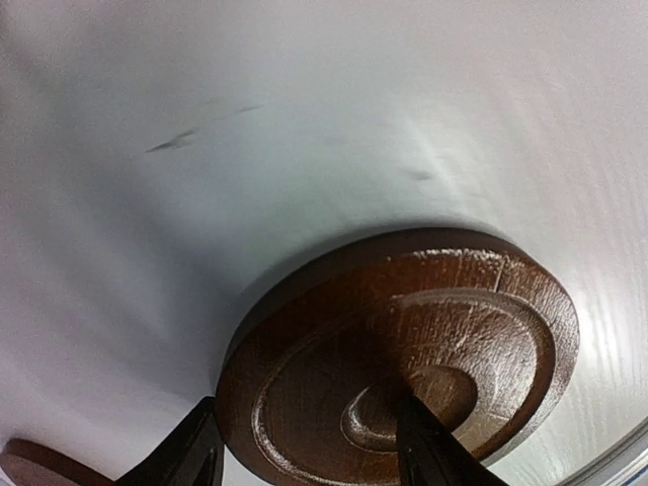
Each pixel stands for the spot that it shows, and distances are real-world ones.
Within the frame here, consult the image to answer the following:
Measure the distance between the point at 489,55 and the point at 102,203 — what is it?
89mm

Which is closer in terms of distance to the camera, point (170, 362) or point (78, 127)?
point (78, 127)

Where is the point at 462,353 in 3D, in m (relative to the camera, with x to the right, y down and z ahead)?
(0.038, 0.030, 0.079)

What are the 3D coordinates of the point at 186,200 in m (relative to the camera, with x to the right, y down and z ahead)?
(-0.026, -0.008, 0.068)

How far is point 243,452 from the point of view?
0.086 meters

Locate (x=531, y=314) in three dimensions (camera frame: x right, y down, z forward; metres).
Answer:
(0.057, 0.020, 0.077)

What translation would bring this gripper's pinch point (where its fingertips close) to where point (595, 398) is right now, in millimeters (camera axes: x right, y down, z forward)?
(127, 20, 14)

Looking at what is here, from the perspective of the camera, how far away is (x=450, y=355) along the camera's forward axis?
0.079m

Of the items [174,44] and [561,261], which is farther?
[561,261]

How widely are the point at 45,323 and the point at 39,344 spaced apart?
12 mm

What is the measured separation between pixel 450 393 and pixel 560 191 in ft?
0.202

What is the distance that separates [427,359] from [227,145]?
0.222 ft

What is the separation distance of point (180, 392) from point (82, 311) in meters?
0.037

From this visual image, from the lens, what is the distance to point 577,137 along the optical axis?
6.4cm

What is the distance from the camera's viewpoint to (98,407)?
0.096 meters

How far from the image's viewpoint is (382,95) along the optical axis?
0.061 metres

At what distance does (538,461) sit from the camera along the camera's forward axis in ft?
0.410

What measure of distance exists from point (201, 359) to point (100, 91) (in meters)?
0.071

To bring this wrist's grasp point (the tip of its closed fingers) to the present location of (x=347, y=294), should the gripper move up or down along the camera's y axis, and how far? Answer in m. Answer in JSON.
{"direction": "up", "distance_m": 0.041}

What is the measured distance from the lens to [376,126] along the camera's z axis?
64 millimetres

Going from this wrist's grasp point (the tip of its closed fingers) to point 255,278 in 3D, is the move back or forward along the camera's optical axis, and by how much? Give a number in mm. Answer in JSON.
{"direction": "back", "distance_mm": 17}

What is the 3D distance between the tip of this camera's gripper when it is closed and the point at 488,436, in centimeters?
6.3

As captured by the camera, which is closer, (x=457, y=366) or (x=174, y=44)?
(x=174, y=44)

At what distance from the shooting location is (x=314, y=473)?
93 millimetres

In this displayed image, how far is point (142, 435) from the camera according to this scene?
10.2cm
